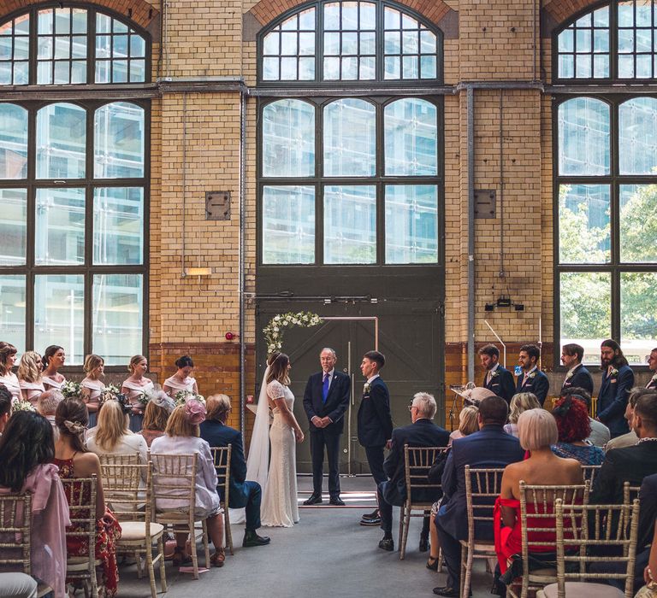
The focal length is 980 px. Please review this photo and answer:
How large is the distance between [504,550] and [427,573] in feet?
6.94

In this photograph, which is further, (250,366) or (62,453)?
(250,366)

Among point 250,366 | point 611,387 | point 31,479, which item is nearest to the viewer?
point 31,479

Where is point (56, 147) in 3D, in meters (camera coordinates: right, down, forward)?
(-3.78, -2.11, 13.65)

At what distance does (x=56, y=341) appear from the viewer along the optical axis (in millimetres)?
13500

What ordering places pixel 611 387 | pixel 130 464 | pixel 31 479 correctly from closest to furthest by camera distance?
pixel 31 479, pixel 130 464, pixel 611 387

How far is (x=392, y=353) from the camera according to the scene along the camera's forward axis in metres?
13.0

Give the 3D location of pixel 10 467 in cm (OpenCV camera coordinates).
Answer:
(-158, 84, 490)

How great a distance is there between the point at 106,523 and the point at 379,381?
4.31 metres

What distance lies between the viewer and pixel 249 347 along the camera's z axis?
13.1 m

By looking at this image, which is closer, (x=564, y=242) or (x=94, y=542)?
(x=94, y=542)

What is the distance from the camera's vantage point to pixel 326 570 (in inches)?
301

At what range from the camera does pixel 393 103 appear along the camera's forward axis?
43.9 feet

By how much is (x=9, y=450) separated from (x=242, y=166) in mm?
8688

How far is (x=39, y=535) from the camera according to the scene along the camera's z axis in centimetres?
501

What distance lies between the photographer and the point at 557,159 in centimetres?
1327

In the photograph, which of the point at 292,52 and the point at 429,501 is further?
the point at 292,52

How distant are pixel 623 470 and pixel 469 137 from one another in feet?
27.6

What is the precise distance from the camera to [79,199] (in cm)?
1360

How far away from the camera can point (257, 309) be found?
43.0ft

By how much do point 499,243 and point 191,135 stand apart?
429 centimetres

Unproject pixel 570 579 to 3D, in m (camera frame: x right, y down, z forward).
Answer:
(1.25, 1.45, 5.08)

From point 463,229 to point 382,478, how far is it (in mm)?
4353
